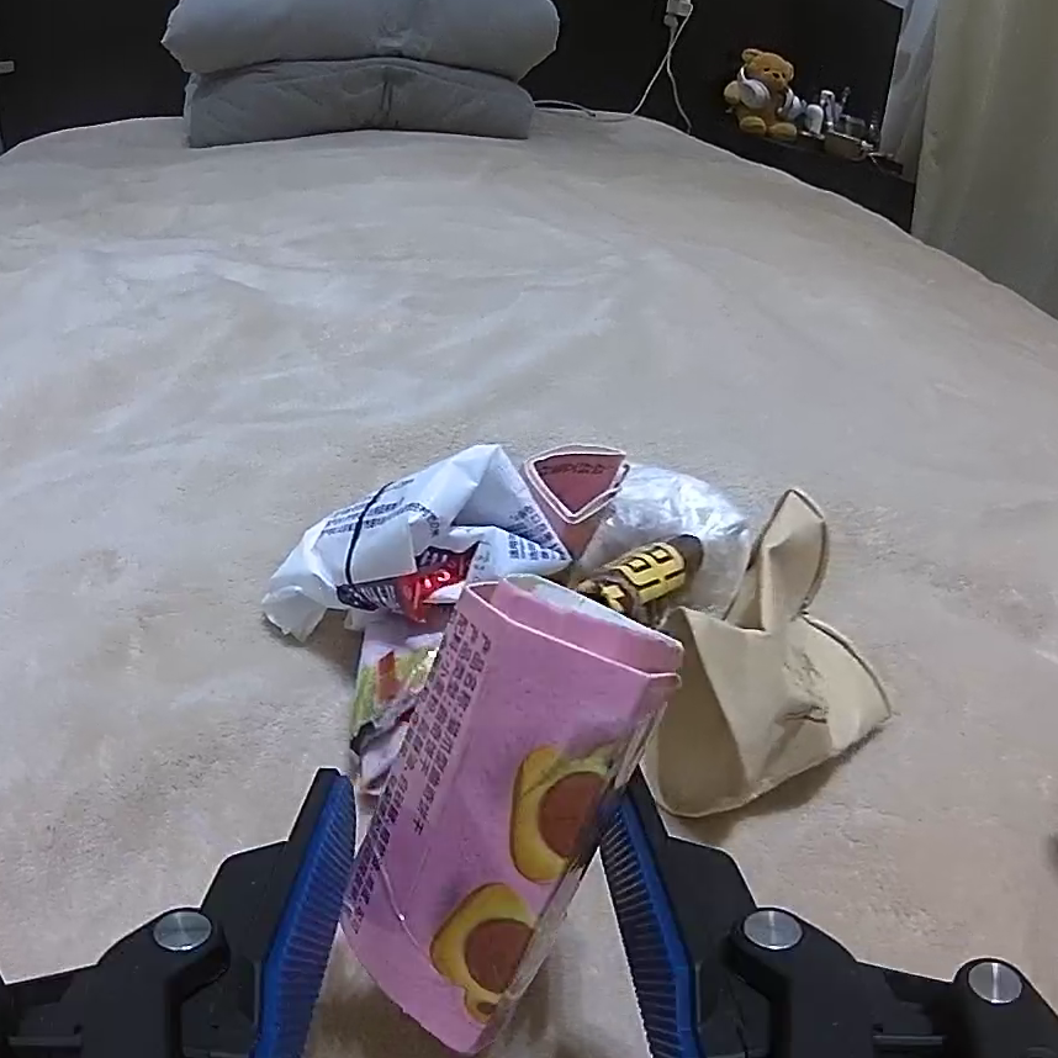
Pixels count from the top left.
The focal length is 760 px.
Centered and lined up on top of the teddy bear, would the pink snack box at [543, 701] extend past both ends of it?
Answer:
no
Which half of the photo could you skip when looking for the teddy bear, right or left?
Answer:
left
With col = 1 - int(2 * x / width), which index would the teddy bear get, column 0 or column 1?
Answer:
column 0
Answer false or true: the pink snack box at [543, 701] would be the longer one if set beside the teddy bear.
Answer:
false
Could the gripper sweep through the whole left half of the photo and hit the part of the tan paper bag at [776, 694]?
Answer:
no
